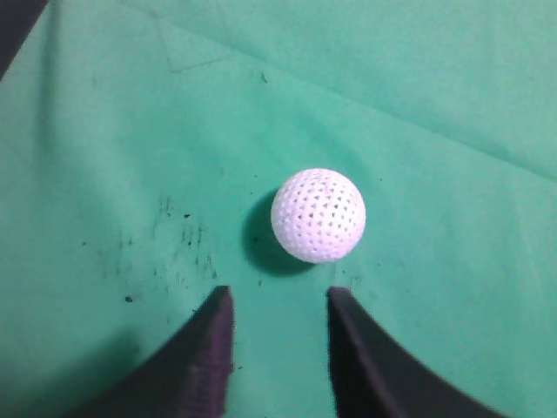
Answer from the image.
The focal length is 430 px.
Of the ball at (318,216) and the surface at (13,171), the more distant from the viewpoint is the surface at (13,171).
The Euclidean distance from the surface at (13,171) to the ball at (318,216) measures 0.152 m.
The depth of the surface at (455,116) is 0.210 m.
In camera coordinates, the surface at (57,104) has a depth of 0.210 m.
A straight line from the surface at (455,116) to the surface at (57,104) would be 0.195 m long.
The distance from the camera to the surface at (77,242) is 0.209 m.
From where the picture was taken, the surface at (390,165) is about 0.210 m away.
